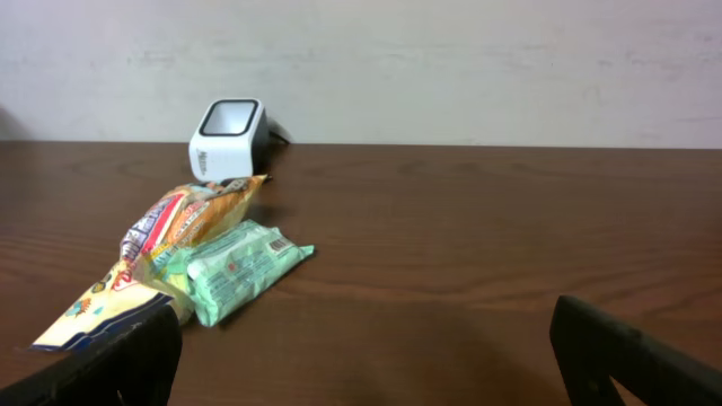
Prompt: From the jaws, how far left or right is the packet near column 234, row 265? Use a full sentence.
Response: Measured sideways from the fingers, the position of the packet near column 234, row 265 is 4.2 inches left.

Prompt: Give the depth of the packet near column 234, row 265 relative to the camera. Use a full sentence.
Response: The z-distance from the camera to the packet near column 234, row 265 is 12.3 inches.

